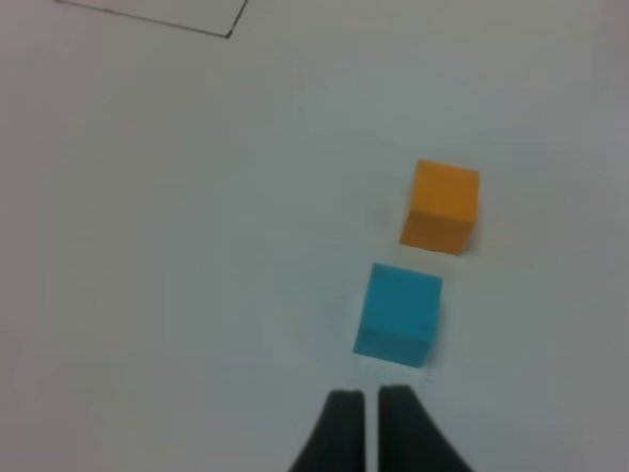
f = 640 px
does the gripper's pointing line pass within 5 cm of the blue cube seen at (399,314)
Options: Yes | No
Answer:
No
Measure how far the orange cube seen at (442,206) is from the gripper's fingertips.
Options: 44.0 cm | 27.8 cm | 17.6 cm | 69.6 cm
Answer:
27.8 cm
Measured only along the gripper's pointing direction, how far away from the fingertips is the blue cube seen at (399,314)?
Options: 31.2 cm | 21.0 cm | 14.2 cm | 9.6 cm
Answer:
21.0 cm
